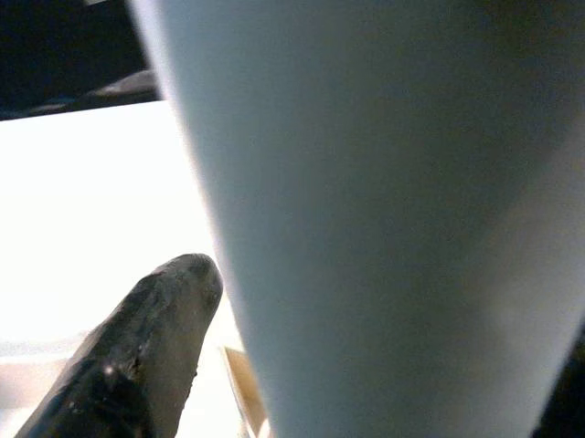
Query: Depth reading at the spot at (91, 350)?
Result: Approximately 6.5 cm.
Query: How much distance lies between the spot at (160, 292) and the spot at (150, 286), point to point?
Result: Best guess: 0.8 cm.
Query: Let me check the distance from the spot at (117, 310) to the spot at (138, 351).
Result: Around 1.6 cm.
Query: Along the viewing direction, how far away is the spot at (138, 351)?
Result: It's about 6.2 cm away.
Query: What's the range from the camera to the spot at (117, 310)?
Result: The camera is 7.5 cm from the spot at (117, 310).
